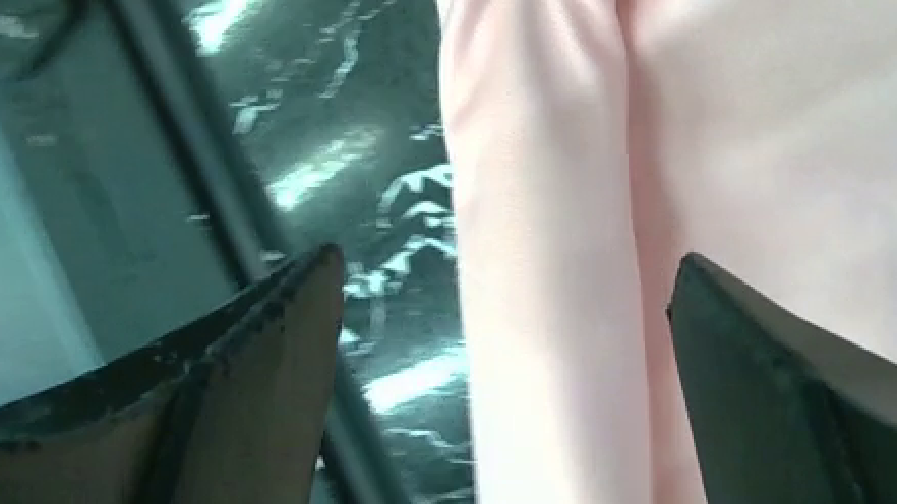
[request] Sideways move to line up with the cloth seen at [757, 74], please. I need it in centimeters. A rough figure will do. Write numbers in words.
[reply] right: seven centimetres
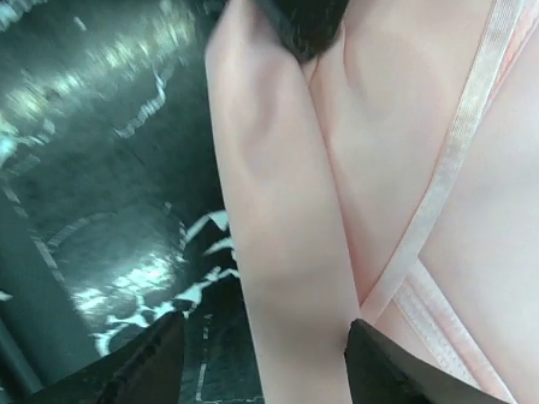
[request] Sideways move to line up with the cloth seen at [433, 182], please. I need it in centimeters. A rough figure will do. Write numbers in words.
[reply] right: seven centimetres
